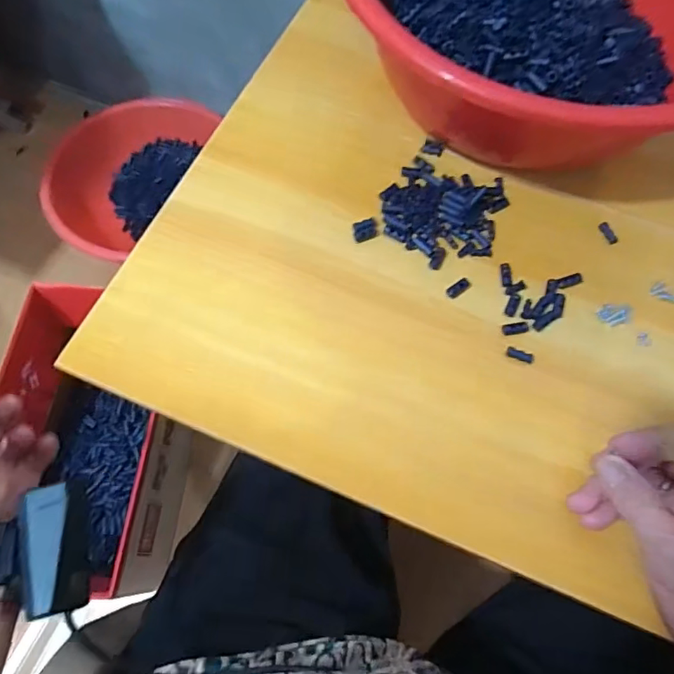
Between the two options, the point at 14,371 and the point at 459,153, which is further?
the point at 14,371

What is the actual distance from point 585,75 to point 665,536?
343mm

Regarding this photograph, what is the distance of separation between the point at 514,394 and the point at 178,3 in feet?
2.595

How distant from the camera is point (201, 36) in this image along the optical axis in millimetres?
823

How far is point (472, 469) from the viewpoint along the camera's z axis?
1.159ft

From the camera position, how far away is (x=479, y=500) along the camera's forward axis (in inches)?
13.48

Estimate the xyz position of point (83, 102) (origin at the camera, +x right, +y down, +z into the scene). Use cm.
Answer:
(-54.1, -50.1, 111.2)

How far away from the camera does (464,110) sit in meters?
0.416

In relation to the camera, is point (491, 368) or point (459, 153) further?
point (459, 153)

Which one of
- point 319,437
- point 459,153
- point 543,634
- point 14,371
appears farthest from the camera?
point 14,371

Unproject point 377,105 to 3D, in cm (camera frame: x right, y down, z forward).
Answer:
(3.6, -20.8, 47.0)

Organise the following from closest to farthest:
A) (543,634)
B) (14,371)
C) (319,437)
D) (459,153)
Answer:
(319,437)
(543,634)
(459,153)
(14,371)

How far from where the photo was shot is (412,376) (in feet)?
1.228

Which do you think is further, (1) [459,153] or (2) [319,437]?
(1) [459,153]

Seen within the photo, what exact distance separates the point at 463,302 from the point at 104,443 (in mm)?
628

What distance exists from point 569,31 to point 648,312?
0.763 ft

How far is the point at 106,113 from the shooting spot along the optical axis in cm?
97.5

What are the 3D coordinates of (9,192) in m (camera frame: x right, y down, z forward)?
(-0.640, -0.283, 1.019)

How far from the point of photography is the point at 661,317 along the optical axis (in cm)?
39.3

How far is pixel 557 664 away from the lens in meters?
0.384

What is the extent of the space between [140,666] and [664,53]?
0.659m

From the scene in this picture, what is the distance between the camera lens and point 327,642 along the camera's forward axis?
0.369 metres

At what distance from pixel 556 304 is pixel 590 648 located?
0.247m
